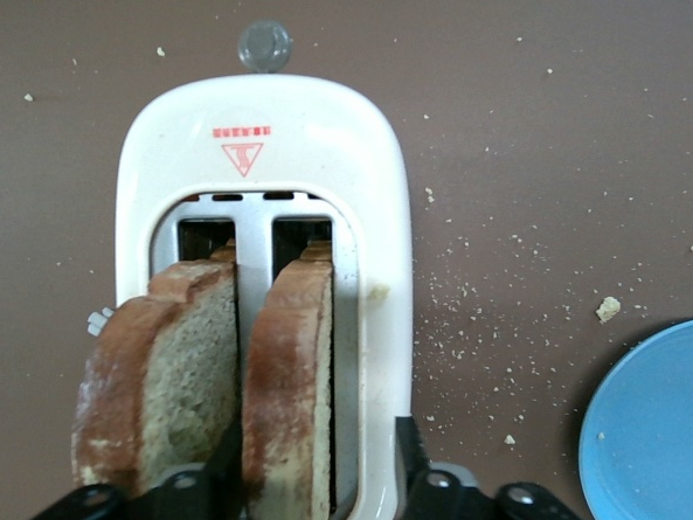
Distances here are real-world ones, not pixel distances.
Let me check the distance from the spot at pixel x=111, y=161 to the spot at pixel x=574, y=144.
355 millimetres

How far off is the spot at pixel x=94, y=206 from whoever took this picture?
365 millimetres

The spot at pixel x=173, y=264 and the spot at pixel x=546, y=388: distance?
288 millimetres

